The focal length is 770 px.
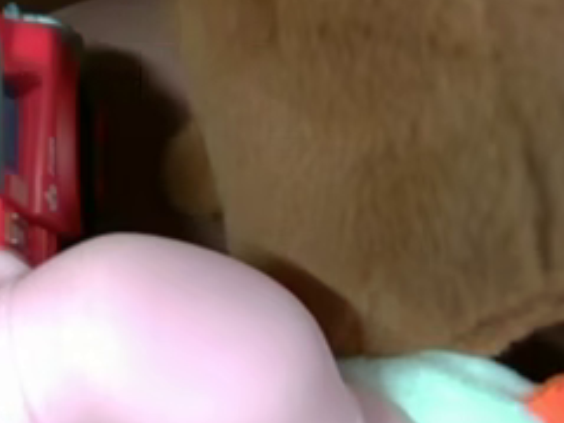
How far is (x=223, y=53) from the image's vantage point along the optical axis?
0.125 metres

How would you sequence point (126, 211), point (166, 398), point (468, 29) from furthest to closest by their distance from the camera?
1. point (126, 211)
2. point (468, 29)
3. point (166, 398)

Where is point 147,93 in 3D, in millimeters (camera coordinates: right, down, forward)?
(-33, -29, 185)

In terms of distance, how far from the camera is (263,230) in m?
0.124

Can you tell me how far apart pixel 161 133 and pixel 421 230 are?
8.7 centimetres

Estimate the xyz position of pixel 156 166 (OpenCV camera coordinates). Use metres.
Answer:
(-0.030, -0.011, 0.182)

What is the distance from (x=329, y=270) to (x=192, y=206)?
0.211ft

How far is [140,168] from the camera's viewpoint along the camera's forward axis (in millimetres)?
181

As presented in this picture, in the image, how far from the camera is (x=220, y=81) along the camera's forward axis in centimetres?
12.6

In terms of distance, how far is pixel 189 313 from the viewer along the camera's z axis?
92 millimetres

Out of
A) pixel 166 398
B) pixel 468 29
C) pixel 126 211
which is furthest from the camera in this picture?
pixel 126 211

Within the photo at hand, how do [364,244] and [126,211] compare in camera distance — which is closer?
[364,244]

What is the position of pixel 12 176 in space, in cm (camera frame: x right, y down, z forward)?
(-4.3, -0.6, 11.7)

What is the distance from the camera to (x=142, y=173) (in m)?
0.181

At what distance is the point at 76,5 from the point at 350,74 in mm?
100

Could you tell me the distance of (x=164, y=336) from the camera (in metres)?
0.090

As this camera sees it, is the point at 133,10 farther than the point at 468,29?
Yes

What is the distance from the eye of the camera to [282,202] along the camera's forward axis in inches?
4.79

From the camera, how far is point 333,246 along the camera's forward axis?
0.390 feet

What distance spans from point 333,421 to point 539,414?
3.7 centimetres

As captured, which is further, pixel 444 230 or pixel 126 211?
pixel 126 211

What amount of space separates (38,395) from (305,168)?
0.053 metres

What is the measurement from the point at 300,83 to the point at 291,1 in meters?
0.012
